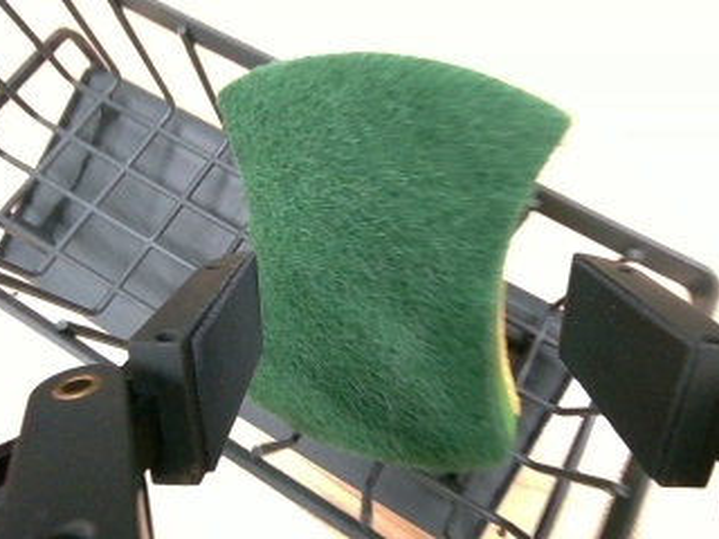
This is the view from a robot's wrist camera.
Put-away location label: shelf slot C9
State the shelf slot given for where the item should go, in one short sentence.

The item should go in shelf slot C9.

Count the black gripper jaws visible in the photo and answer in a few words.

Two gripper jaws

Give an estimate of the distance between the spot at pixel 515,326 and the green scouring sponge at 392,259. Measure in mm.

98 mm

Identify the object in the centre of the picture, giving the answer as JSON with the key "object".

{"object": "sponge"}

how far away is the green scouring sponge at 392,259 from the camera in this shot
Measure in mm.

111 mm

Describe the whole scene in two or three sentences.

A green scouring sponge with a yellowish edge is in the middle of the view, between two black gripper jaws. Behind it is a dark wire rack with a dark, flat surface visible through its bars. The background is very bright and pale, with a little light brown showing near the bottom.

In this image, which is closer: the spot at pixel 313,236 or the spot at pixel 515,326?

the spot at pixel 313,236

